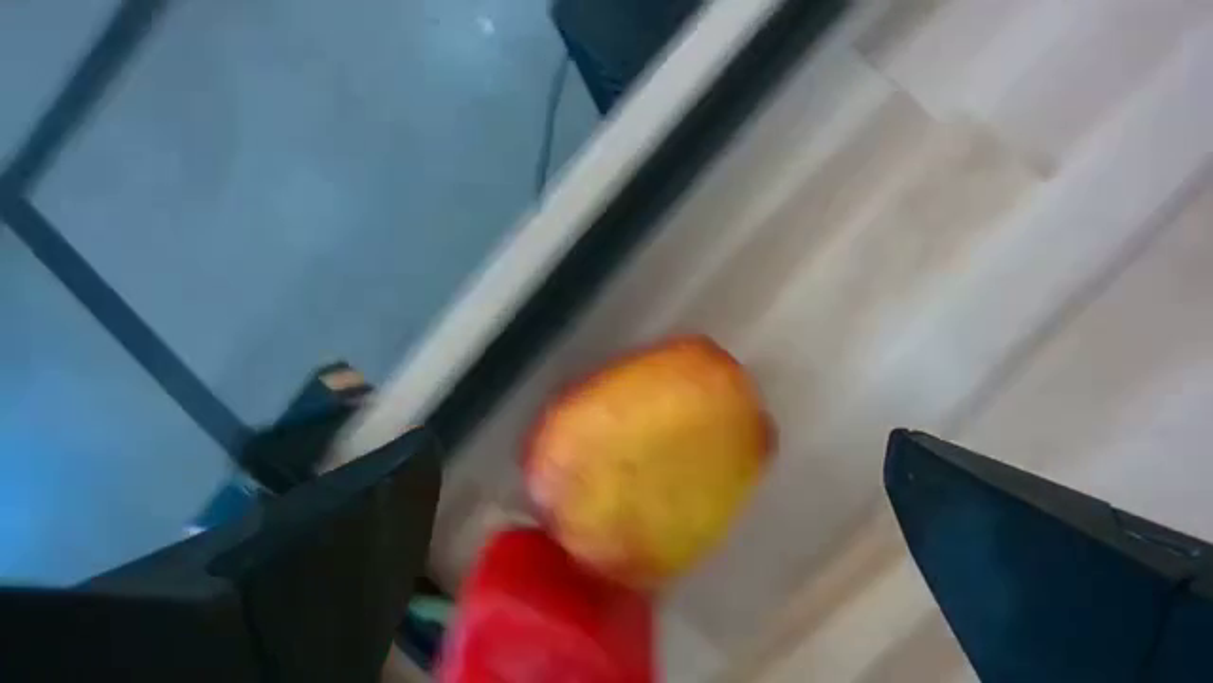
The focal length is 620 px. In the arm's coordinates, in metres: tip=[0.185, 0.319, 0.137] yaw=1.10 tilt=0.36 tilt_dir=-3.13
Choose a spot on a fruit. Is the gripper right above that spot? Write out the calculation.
Fruit: pixel (651, 443)
Going straight down, the gripper lands at: (690, 405)
Error right in the picture ≈ -0.011 m
Error up in the picture ≈ -0.010 m
Picture right, in the arm's axes = (cos(yaw), sin(yaw)) = (cos(1.10), sin(1.10)) = (0.454, 0.891)
Picture up, in the arm's axes = (-sin(yaw), cos(yaw)) = (-0.891, 0.454)
Move = error right × picture right + error up × picture up = -0.011 × (0.454, 0.891) + (-0.010) × (-0.891, 0.454) = (0.004, -0.014) m
Target = tip + move = (0.185, 0.319) + (0.004, -0.014) = (0.189, 0.305) m
Length of the move = √(0.004² + (-0.014)²) = 0.015 m
Lined up (within 0.02 m)? 0.015 < 0.02, so yes
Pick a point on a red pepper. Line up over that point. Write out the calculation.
Red pepper: pixel (554, 627)
Going straight down, the gripper lands at: (690, 405)
Error right in the picture ≈ -0.043 m
Error up in the picture ≈ -0.072 m
Picture right, in the arm's axes = (cos(yaw), sin(yaw)) = (cos(1.10), sin(1.10)) = (0.454, 0.891)
Picture up, in the arm's axes = (-sin(yaw), cos(yaw)) = (-0.891, 0.454)
Move = error right × picture right + error up × picture up = -0.043 × (0.454, 0.891) + (-0.072) × (-0.891, 0.454) = (0.045, -0.071) m
Target = tip + move = (0.185, 0.319) + (0.045, -0.071) = (0.230, 0.248) m
Length of the move = √(0.045² + (-0.071)²) = 0.084 m
Lined up to begin with (within 0.02 m)? 0.084 ≥ 0.02, so no
